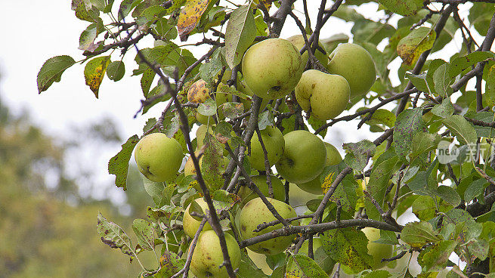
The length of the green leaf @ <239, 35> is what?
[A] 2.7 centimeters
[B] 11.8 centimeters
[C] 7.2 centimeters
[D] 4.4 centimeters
C
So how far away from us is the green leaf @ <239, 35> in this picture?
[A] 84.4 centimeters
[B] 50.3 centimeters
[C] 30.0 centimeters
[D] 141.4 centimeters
A
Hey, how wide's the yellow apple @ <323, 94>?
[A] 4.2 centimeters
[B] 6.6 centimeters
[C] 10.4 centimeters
B
